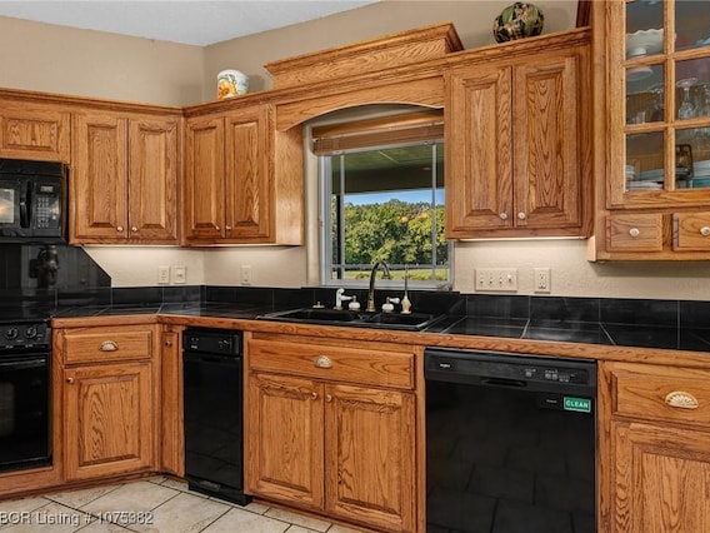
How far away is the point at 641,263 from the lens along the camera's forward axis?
2.06 meters

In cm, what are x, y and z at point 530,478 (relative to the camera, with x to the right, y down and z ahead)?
(66, 79, 167)

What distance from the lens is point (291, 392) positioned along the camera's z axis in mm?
2145

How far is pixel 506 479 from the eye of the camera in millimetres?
1709

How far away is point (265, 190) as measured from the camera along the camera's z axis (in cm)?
263

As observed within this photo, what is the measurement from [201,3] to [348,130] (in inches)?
45.9

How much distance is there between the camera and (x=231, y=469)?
2.29m

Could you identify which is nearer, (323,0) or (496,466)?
(496,466)

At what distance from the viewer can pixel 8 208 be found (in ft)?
8.28

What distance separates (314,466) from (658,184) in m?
1.88

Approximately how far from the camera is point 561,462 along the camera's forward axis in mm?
1632

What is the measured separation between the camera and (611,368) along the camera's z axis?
1587mm

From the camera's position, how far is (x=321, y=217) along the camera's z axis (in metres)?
2.91

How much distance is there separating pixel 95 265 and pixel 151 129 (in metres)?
0.98

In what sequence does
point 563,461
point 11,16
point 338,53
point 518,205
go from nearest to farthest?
1. point 563,461
2. point 518,205
3. point 338,53
4. point 11,16

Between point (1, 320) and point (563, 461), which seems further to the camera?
point (1, 320)

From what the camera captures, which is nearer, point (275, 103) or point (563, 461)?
point (563, 461)

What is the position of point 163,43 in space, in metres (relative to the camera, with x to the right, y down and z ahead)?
(-1.35, -1.57, 3.17)

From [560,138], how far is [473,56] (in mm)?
549

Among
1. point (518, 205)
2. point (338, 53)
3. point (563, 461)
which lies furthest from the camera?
point (338, 53)

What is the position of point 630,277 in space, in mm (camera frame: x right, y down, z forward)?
(1283, 49, 2079)

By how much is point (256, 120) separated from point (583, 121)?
1.73 m

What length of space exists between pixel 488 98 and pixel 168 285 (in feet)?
7.91
